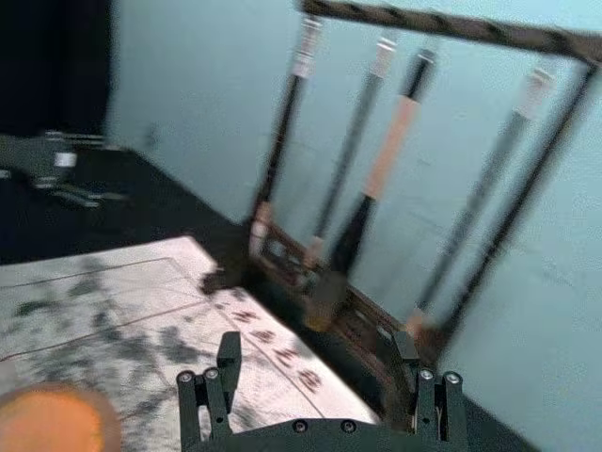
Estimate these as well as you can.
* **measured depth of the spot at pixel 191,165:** 0.726 metres.
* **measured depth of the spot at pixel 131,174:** 0.724 metres.
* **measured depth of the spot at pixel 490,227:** 0.380 metres.
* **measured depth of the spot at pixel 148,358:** 0.346 metres.
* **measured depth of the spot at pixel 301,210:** 0.555 metres.
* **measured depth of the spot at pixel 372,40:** 0.447 metres.
